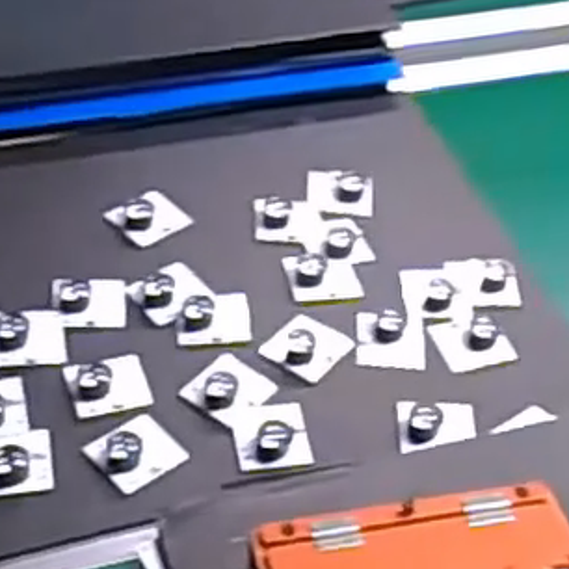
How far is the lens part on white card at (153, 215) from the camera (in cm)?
83.2
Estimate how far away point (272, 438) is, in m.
0.703
